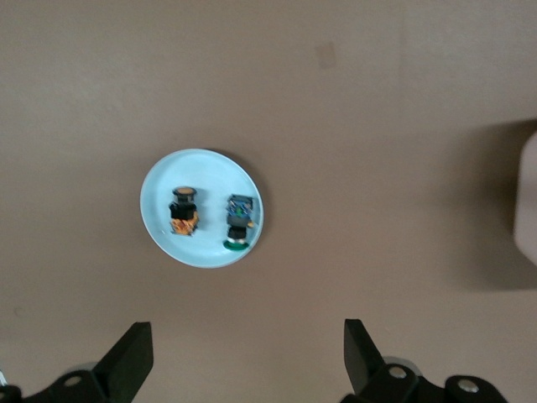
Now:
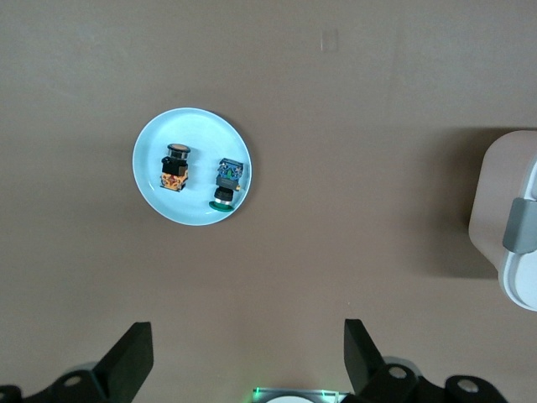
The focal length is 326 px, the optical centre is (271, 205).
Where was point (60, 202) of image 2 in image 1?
[80, 258]
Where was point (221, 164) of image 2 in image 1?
[229, 202]
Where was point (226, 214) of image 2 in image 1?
[241, 252]
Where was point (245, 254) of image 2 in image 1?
[269, 289]
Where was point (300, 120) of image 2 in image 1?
[307, 144]
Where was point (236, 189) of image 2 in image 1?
[248, 225]
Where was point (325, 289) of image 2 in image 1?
[359, 316]
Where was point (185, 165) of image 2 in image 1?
[192, 208]
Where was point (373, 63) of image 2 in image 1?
[377, 71]
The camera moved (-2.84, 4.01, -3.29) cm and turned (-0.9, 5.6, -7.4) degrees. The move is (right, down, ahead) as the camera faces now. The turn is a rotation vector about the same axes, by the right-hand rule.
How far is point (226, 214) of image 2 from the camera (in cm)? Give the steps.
In image 1: (241, 252)
Lens distortion: small
Corrected for the turn = (241, 252) rotated by (0.9, -5.6, 7.4) degrees = (203, 241)
Parallax in y = 241 − 214 = 27 px
Pixels from centre = 241 − 205 = 36 px
Depth = (focal length × move down − pixels from centre × move ahead) / parallax = (326 × 4.01 − 36 × (-3.29)) / 27 = (1307.26 − (-118.44)) / 27 = 1425.7 / 27 = 52.8 cm
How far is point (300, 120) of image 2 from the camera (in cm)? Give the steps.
In image 1: (307, 144)
Lens distortion: small
Corrected for the turn = (307, 144) rotated by (0.9, -5.6, 7.4) degrees = (283, 142)
Parallax in y = 142 − 120 = 22 px
Pixels from centre = 142 − 205 = -63 px
Depth = (focal length × move down − pixels from centre × move ahead) / parallax = (326 × 4.01 − (-63) × (-3.29)) / 22 = (1307.26 − 207.27) / 22 = 1099.99 / 22 = 50.0 cm
